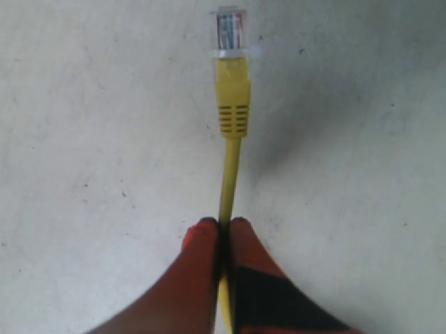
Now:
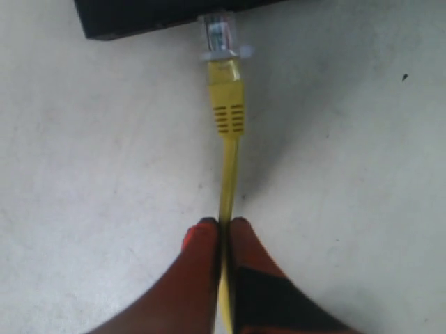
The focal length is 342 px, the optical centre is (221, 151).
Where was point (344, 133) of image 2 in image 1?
out of view
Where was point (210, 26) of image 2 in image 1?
moved
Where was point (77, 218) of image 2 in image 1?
[148, 61]
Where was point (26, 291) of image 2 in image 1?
[93, 133]
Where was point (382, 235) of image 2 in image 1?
[439, 103]
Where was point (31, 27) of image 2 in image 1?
out of view
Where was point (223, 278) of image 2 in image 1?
moved
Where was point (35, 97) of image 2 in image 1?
out of view
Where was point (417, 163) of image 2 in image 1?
out of view
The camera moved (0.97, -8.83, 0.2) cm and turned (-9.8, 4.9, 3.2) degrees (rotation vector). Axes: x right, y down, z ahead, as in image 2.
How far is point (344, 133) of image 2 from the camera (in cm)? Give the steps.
Same point in image 1: out of view, so can't triangulate
Depth by eye ≈ 13.6 cm
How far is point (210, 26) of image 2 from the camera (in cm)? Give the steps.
Same point in image 1: it moved, so can't triangulate
Depth by eye ≈ 10.5 cm
